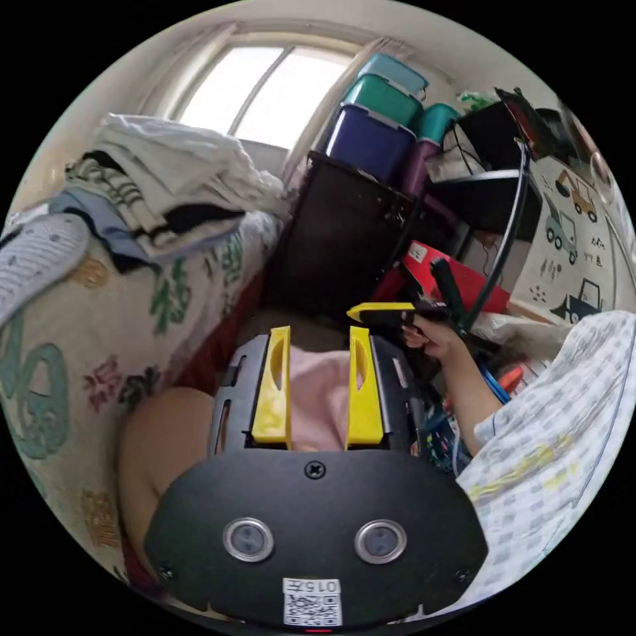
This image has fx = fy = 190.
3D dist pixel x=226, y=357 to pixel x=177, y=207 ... 85 cm
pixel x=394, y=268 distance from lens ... 117 cm
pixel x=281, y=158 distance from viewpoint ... 139 cm
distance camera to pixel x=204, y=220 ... 35 cm
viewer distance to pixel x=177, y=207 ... 26 cm
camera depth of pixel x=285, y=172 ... 132 cm
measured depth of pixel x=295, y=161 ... 125 cm
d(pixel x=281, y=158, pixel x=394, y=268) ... 156 cm
